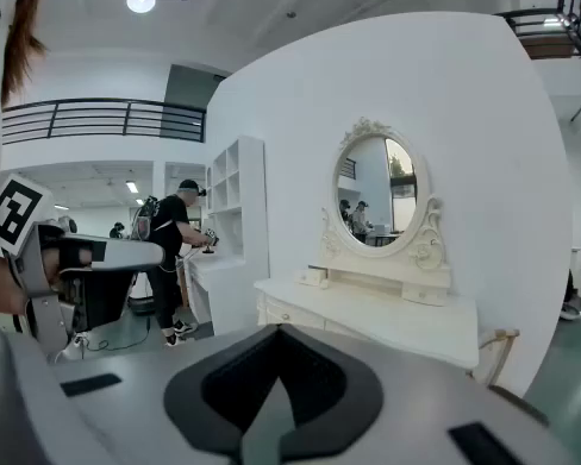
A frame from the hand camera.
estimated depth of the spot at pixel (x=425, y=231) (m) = 0.67
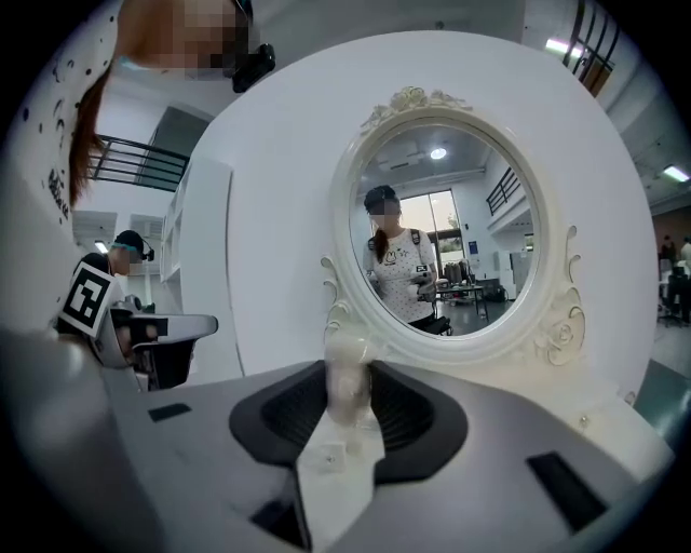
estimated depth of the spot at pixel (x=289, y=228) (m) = 0.54
